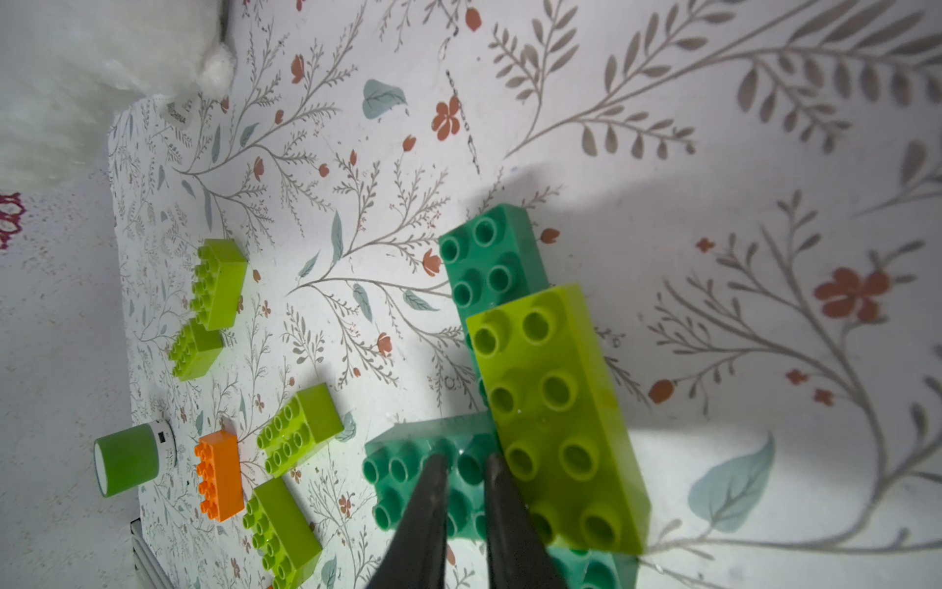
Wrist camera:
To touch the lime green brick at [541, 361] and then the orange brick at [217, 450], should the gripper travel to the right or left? Left
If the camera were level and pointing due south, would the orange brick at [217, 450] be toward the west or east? East
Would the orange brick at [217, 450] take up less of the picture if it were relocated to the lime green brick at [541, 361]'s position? No
